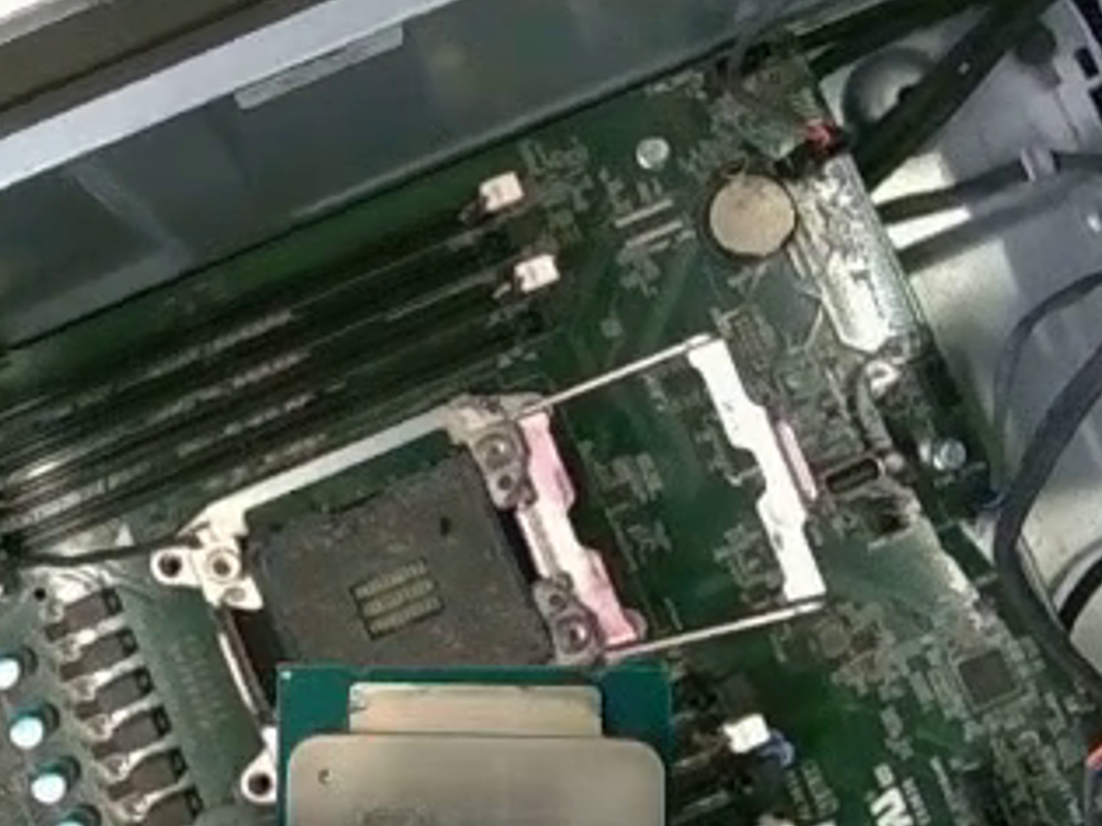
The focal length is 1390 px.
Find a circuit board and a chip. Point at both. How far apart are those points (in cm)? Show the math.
Circuit board: pixel (8, 726), depth ≈ 32.4 cm
Chip: pixel (390, 579), depth ≈ 32.9 cm
Difference across the image ≈ 9.5 cm
Depth difference = 32.9 − 32.4 = 0.5 cm
Straight-line distance = √(difference across the image² + depth difference²) = √(9.5² + 0.5²) = 9.5 cm
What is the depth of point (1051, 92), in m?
0.355
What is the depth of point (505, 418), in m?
0.328
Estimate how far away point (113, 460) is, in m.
0.334
